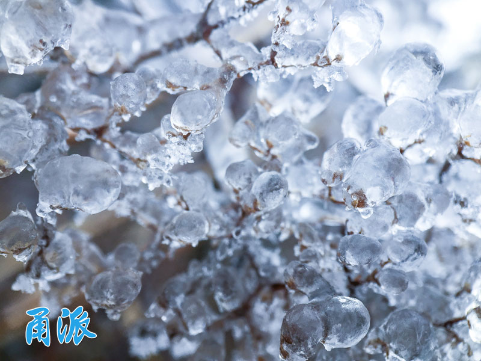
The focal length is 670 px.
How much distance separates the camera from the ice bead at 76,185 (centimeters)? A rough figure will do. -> 12 cm
